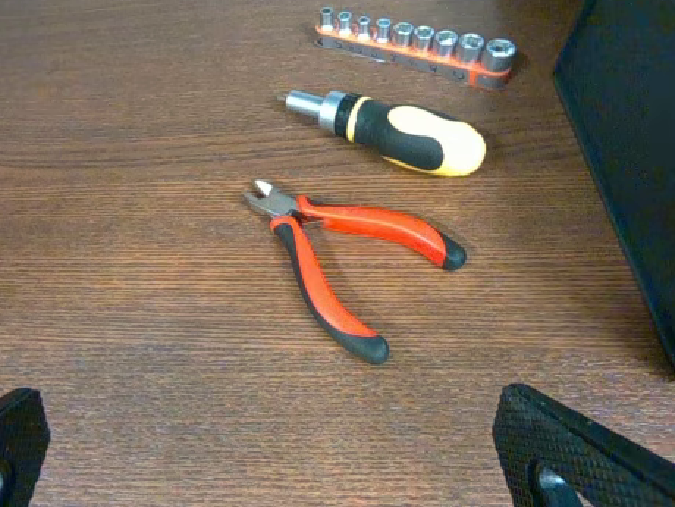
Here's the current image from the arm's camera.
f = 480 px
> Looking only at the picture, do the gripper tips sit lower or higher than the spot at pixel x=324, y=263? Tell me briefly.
In the picture, the gripper tips appear lower than the spot at pixel x=324, y=263.
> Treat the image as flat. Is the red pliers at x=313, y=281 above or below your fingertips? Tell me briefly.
In the image, the red pliers at x=313, y=281 is above the fingertips.
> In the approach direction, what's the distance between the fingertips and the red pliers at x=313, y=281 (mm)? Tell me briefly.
Close to 110 mm.
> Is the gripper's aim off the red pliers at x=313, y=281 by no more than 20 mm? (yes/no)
No.
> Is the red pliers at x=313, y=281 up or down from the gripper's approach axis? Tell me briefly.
Shift down.
